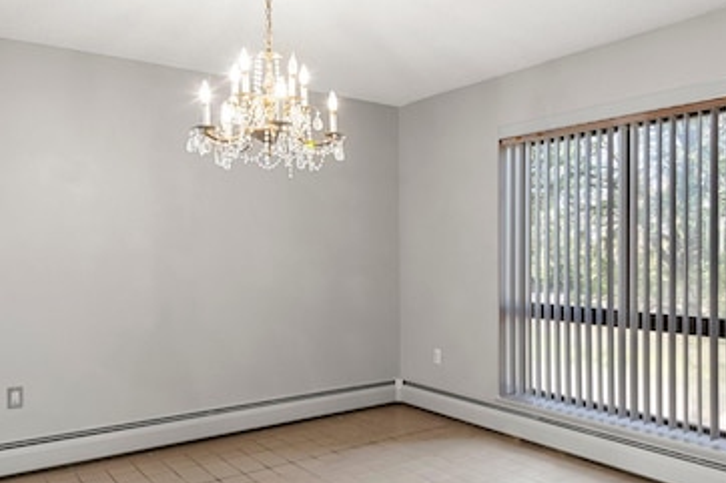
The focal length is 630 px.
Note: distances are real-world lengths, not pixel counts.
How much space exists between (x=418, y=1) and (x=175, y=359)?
9.41ft

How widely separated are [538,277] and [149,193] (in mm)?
2771

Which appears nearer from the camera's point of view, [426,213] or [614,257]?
[614,257]

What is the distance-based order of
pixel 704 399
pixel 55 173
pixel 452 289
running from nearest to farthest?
pixel 704 399
pixel 55 173
pixel 452 289

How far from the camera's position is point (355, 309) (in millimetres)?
5372

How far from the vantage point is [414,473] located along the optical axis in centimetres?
379

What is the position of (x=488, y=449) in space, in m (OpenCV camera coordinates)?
(0.87, 1.44, 4.23)

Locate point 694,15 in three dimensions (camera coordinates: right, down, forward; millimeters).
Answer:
(1830, -1242, 3438)

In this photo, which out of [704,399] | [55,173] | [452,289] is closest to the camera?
[704,399]

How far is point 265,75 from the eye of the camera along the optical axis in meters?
2.78

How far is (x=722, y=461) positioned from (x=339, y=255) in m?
3.15

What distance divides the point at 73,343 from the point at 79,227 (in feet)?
2.45

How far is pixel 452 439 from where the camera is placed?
176 inches

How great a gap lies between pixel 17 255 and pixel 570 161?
3.56 meters

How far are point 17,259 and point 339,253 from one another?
232 centimetres

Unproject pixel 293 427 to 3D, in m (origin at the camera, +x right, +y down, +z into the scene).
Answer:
(-0.53, 1.45, 4.88)

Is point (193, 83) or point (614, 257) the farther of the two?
point (193, 83)

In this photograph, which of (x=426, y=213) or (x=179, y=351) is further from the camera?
(x=426, y=213)

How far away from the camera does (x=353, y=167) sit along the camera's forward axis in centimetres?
540

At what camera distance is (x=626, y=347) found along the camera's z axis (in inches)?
150

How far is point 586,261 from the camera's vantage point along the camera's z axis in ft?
13.4

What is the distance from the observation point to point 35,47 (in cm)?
409

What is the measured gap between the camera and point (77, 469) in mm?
4016
